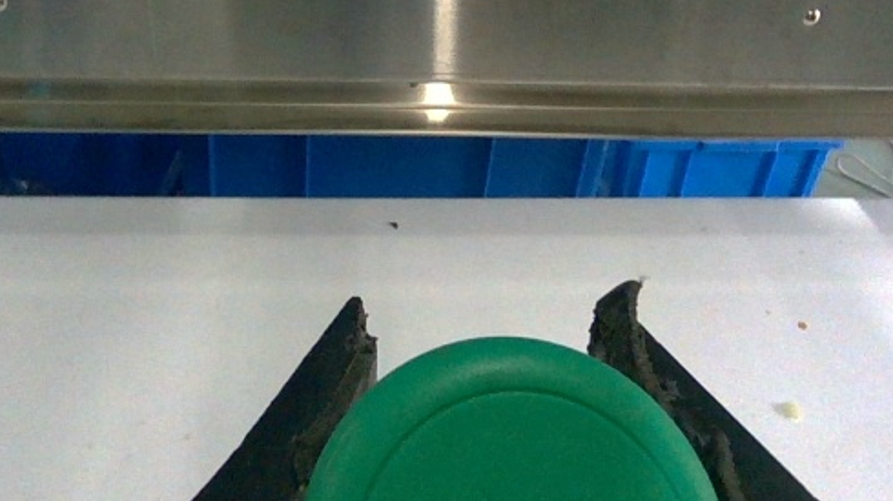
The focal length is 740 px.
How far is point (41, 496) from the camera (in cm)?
31.6
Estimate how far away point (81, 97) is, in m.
0.376
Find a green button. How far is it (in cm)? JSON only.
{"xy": [503, 458], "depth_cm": 6.6}
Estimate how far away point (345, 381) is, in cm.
7.6
